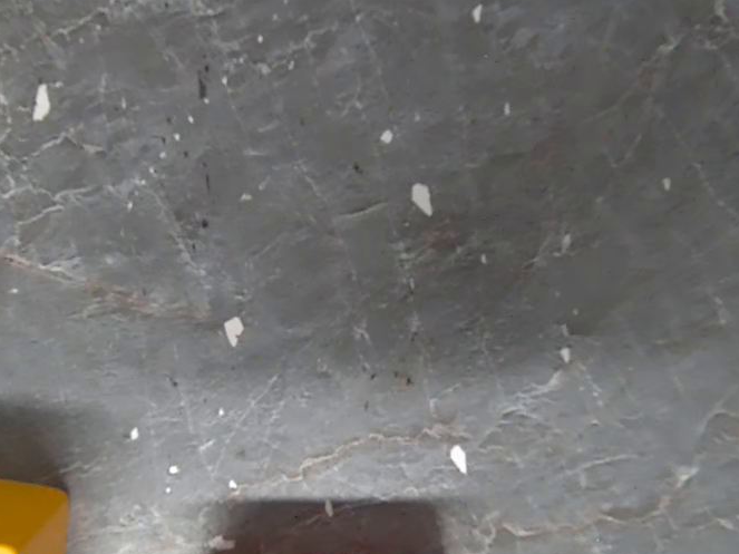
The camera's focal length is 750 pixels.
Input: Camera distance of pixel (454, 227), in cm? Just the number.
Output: 16.9
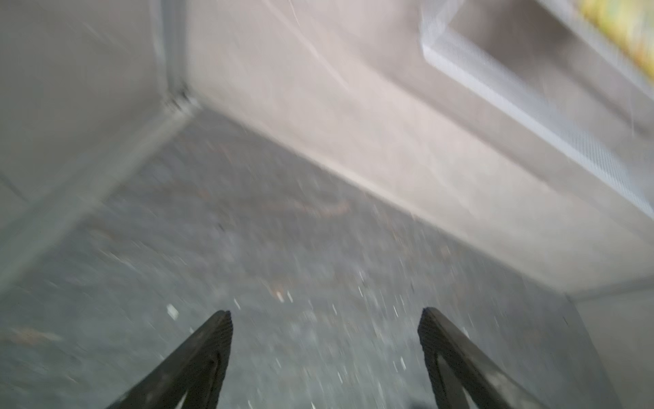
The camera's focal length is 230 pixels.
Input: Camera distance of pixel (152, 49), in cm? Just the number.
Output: 35.6
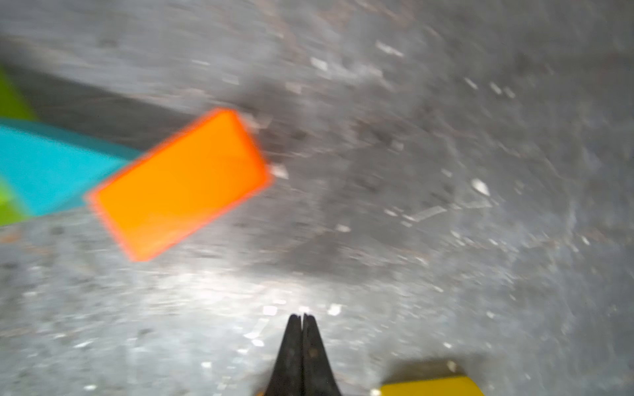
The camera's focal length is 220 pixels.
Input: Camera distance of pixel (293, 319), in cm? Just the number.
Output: 8.9
